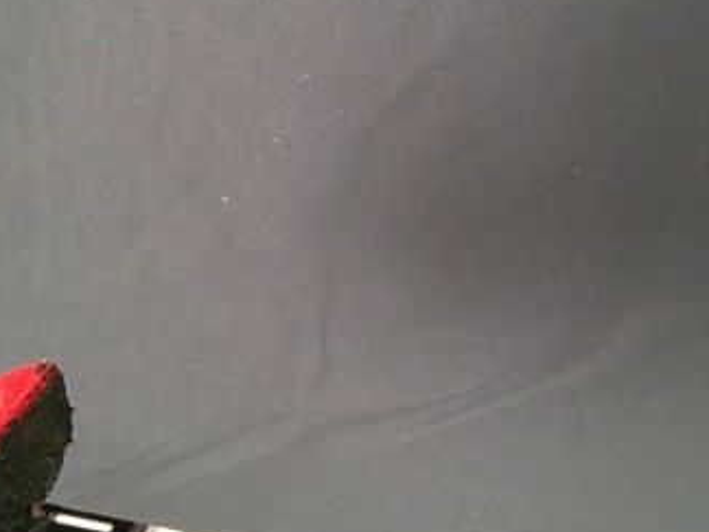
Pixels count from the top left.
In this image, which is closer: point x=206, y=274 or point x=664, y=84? point x=664, y=84
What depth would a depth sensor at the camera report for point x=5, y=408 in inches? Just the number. 3.5
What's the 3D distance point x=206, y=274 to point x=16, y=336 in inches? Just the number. 2.6
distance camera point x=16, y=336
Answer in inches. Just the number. 10.5
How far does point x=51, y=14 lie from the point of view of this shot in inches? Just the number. 8.3
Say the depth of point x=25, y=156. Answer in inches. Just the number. 9.2
